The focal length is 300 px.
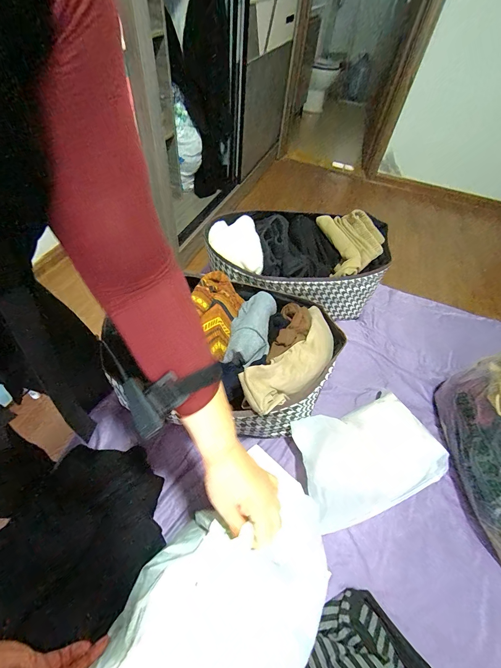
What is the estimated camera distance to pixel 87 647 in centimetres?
33.1

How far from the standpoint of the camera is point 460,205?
198.7 centimetres

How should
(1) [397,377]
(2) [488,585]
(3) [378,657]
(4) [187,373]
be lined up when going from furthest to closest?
(1) [397,377] > (2) [488,585] > (3) [378,657] > (4) [187,373]

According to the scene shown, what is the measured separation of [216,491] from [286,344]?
343mm

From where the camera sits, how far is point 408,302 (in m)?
0.98

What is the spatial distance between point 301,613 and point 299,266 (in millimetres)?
638

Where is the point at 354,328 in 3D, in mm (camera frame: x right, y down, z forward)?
(308, -15, 890)

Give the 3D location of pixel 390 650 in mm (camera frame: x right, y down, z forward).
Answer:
(220, 500, 475)

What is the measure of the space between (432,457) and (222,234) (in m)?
0.73

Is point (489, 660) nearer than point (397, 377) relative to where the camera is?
Yes

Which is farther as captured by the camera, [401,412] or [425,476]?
[401,412]

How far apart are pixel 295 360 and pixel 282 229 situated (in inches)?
14.89

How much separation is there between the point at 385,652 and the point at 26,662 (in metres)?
0.50

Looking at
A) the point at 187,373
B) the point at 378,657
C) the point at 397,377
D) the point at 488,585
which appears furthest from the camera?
the point at 397,377

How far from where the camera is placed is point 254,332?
611 mm

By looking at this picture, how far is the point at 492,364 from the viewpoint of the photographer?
652mm

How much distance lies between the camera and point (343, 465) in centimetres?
58.8

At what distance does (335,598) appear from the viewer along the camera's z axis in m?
0.51

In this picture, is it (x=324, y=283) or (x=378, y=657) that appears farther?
(x=324, y=283)

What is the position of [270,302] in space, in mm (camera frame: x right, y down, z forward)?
(46, -72, 694)

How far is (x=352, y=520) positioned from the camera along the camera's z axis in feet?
1.72

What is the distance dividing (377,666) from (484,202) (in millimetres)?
2362

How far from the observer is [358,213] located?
81.7 cm
